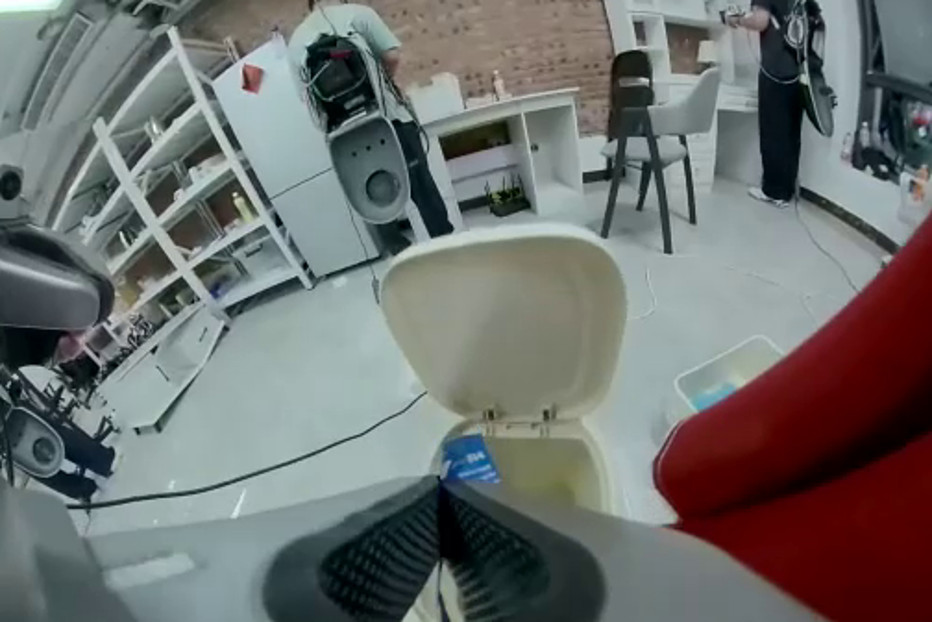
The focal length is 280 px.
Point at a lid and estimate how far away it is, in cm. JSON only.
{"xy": [509, 321], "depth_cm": 20.7}
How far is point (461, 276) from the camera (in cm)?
18.3
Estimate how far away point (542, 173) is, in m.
1.879
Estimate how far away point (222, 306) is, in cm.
200.5
